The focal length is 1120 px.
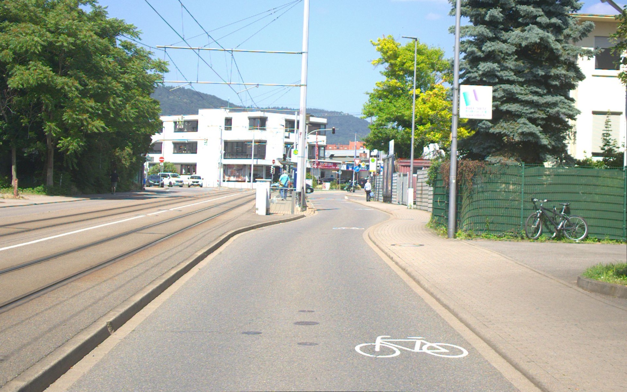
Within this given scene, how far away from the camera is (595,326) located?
11.4m

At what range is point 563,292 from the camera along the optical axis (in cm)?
1482

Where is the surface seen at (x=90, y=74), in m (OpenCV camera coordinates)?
(-12.28, -6.47, 62.15)

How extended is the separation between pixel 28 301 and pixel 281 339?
3168mm

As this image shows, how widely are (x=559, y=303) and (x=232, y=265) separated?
24.6 feet

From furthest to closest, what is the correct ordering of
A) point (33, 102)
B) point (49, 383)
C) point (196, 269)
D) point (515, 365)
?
point (33, 102) → point (196, 269) → point (515, 365) → point (49, 383)

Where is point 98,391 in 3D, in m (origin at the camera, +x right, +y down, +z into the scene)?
(-1.51, 1.40, 7.95)

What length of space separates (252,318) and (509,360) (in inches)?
142

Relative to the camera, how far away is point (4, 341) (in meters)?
9.22

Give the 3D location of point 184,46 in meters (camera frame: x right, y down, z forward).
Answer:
(-6.01, -6.86, 53.02)

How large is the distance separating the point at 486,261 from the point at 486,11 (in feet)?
54.3

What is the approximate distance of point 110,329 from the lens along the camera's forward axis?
10343mm

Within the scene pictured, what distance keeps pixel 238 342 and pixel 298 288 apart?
5092 mm

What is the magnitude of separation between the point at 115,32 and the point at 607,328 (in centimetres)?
5854

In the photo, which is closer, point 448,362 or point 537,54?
point 448,362

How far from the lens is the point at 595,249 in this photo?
24782 mm

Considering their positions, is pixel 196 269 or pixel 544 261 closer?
pixel 196 269

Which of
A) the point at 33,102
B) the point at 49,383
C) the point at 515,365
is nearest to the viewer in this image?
the point at 49,383

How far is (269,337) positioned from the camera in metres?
10.8

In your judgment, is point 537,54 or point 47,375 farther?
point 537,54

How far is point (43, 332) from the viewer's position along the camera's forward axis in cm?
989

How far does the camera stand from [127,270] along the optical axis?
16319 millimetres

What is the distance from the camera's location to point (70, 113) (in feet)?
207
